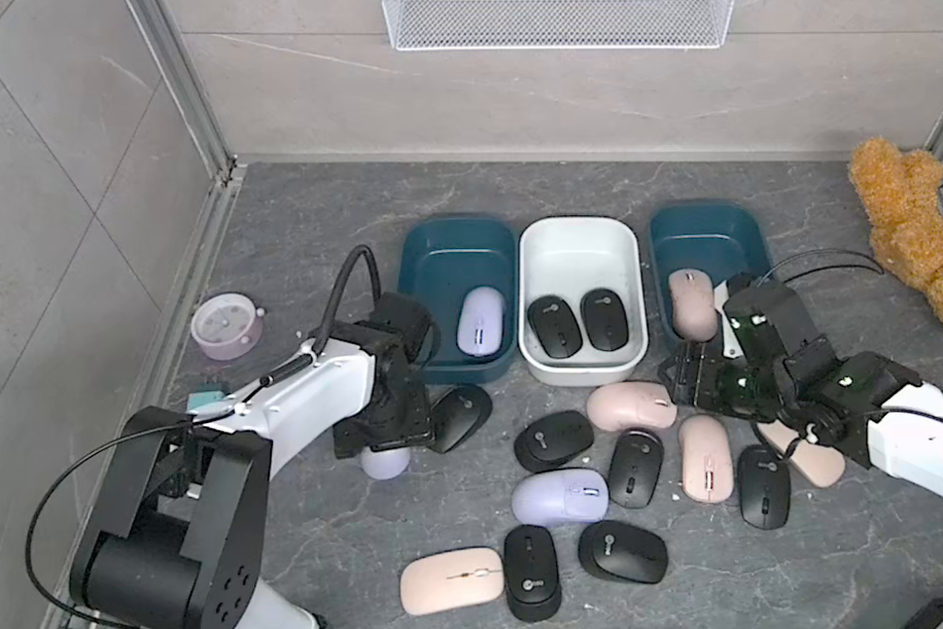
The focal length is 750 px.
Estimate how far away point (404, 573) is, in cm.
82.2
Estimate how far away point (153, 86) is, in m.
1.08
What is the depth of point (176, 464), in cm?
49.9
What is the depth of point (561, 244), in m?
1.07
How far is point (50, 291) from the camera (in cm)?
85.6
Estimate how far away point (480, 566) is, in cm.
81.1
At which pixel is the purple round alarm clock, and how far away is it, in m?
(225, 325), 1.002 m
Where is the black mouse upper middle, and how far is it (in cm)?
(547, 442), 89.5 cm
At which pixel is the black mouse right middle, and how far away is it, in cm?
(762, 470), 87.3 cm
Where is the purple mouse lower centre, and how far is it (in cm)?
(564, 495), 84.7 cm
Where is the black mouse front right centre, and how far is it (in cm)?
(608, 549), 81.7 cm
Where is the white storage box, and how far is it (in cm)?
(584, 292), 104.7 cm
